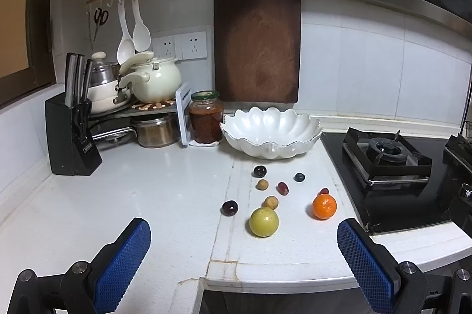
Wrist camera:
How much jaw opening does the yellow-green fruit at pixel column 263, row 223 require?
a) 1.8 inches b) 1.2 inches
a) 1.8 inches
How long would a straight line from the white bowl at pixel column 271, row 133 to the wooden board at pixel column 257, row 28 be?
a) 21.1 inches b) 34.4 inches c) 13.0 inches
c) 13.0 inches
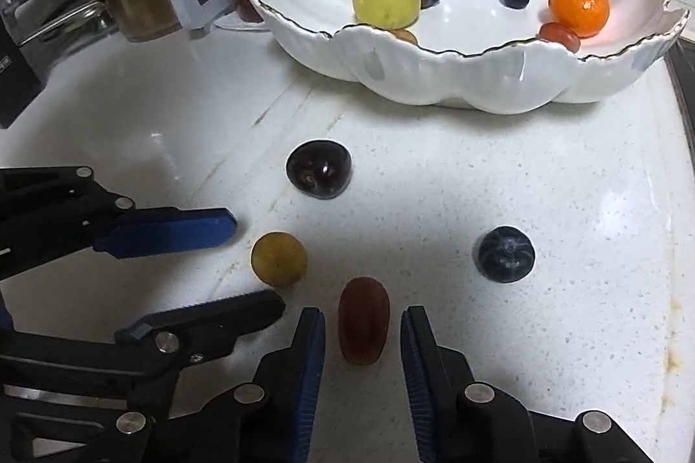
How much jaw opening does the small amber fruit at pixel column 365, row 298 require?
0.7 inches
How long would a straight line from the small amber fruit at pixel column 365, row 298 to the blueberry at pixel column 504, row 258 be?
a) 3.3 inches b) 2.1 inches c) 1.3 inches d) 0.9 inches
b) 2.1 inches
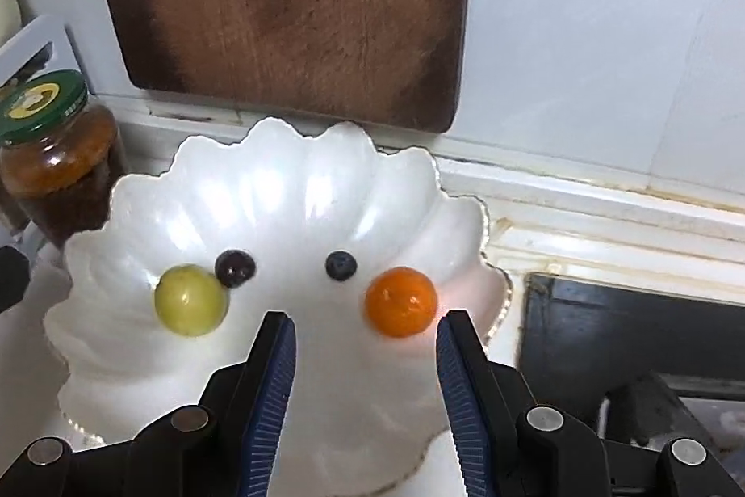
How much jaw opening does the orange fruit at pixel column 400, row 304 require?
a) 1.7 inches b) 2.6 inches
a) 1.7 inches
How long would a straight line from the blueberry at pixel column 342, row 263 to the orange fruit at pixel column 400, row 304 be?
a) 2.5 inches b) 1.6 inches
a) 2.5 inches
